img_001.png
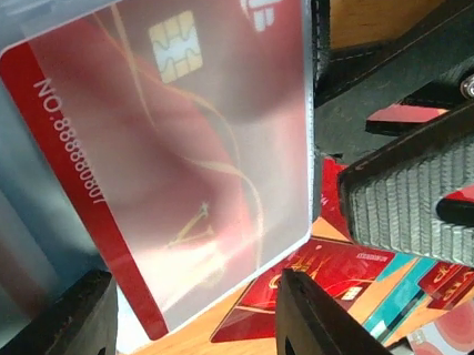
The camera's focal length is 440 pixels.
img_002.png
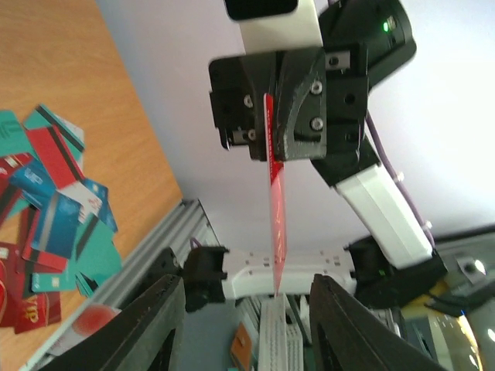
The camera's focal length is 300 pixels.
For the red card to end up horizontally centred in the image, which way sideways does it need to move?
right
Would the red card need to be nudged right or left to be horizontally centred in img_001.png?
right
